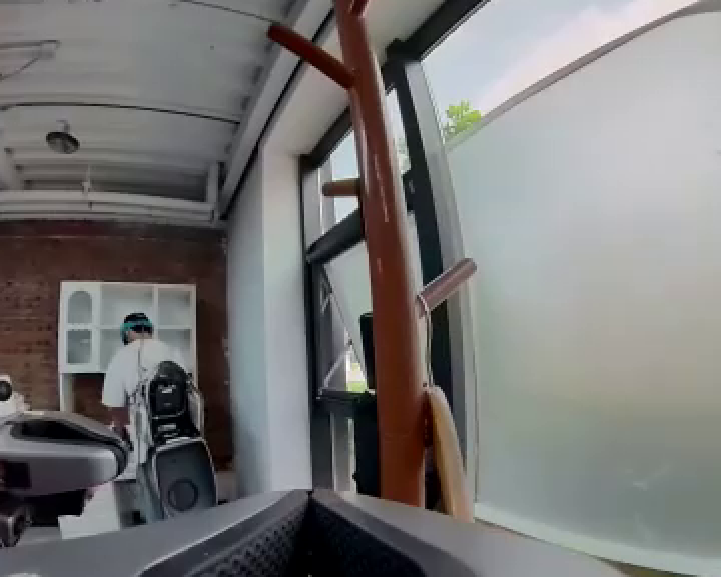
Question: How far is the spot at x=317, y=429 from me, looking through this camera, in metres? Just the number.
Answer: 1.55

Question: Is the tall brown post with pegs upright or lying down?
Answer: Upright

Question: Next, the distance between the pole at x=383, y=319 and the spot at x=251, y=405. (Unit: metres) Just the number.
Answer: 1.77

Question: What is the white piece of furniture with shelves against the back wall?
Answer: A cabinet

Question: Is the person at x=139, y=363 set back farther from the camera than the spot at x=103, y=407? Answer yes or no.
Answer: no

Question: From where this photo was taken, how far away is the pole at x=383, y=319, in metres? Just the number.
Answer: 0.21

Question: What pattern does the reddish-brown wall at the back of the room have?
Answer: Brick pattern

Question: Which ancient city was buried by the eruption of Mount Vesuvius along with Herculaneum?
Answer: Pompeii

